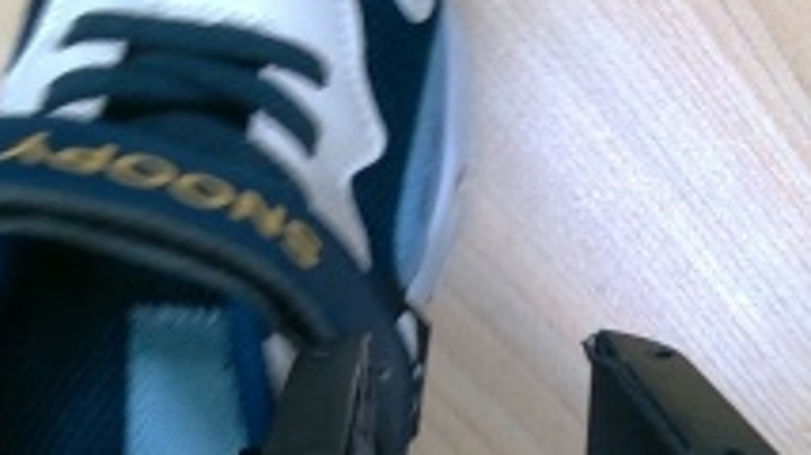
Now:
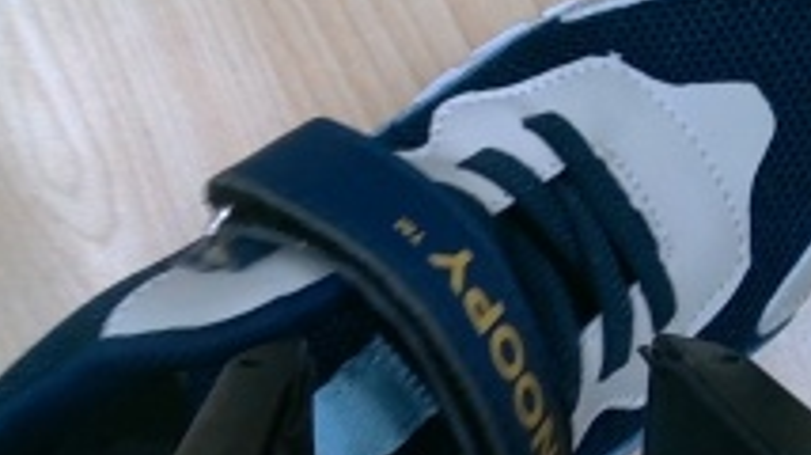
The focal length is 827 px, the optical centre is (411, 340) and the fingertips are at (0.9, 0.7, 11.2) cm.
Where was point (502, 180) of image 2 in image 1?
[86, 92]
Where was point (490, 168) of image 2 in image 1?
[70, 93]
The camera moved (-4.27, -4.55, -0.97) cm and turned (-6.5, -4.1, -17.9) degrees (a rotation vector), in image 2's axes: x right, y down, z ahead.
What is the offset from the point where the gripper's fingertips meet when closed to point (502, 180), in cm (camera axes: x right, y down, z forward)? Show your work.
In image 1: (86, 92)
Lens distortion: small
Without the rotation = (86, 92) rotated by (6.5, 4.1, 17.9) degrees = (246, -89)
Shift in y = -89 - 180 = -269 px
Pixels from centre = -89 - 340 = -429 px
Depth = (focal length × move down - pixels from centre × move ahead) / shift = (827 × (-4.55) - (-429) × (-0.97)) / (-269) = (-3762.85 - 416.13) / (-269) = -4178.98 / (-269) = 15.5 cm
Right of the camera = (x - centre x) × depth / focal length = (502 - 411) × 15.5 / 827 = 1.7 cm
Down from the camera = (y - centre y) × depth / focal length = (180 - 340) × 15.5 / 827 = -3.0 cm
Offset = (right, down, depth) - fingertips = (1.7, -3.0, 15.5) - (0.9, 0.7, 11.2) = (0.8, -3.7, 4.3) cm
Between the fingers? no
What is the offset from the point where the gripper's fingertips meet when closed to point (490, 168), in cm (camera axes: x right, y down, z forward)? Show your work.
In image 1: (70, 93)
Lens distortion: small
Without the rotation = (70, 93) rotated by (6.5, 4.1, 17.9) degrees = (230, -92)
Shift in x = 230 - 490 = -260 px
Pixels from centre = 230 - 411 = -181 px
Depth = (focal length × move right - pixels from centre × move ahead) / shift = (827 × (-4.27) - (-181) × (-0.97)) / (-260) = (-3531.29 - 175.57) / (-260) = -3706.86 / (-260) = 14.3 cm
Right of the camera = (x - centre x) × depth / focal length = (490 - 411) × 14.3 / 827 = 1.4 cm
Down from the camera = (y - centre y) × depth / focal length = (168 - 340) × 14.3 / 827 = -3.0 cm
Offset = (right, down, depth) - fingertips = (1.4, -3.0, 14.3) - (0.9, 0.7, 11.2) = (0.5, -3.7, 3.1) cm
Between the fingers? no
